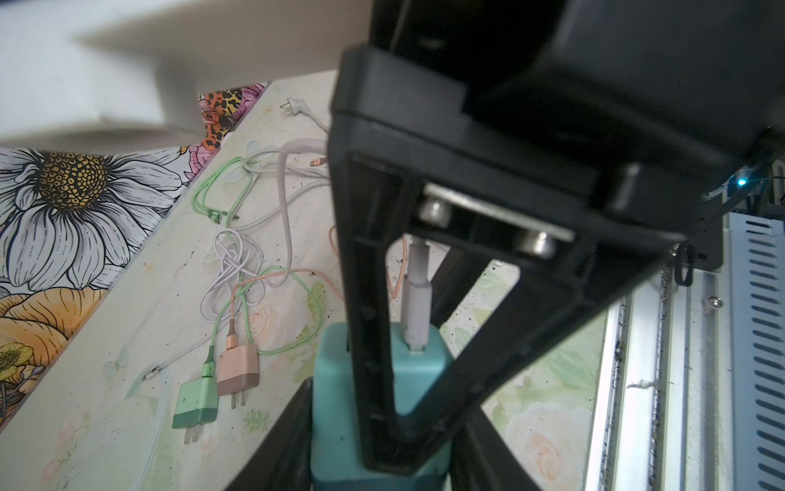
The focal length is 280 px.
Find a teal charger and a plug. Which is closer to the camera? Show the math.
Teal charger: pixel (339, 473), depth: about 7.5 cm
Plug: pixel (197, 396), depth: about 32.7 cm
Compare the depths: 7.5 < 32.7
Closer: teal charger
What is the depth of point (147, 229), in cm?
55.8
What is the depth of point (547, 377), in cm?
26.8
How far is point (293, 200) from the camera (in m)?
0.470
